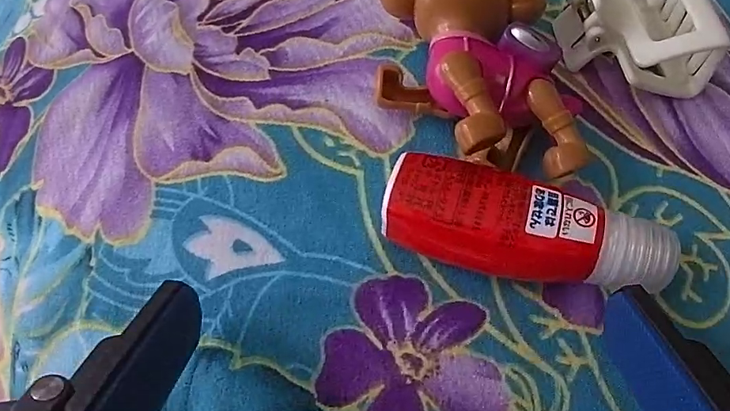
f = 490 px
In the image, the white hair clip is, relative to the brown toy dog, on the right.
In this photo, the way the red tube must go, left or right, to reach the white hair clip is right.
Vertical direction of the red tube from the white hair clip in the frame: down
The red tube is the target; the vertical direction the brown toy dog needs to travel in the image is down.
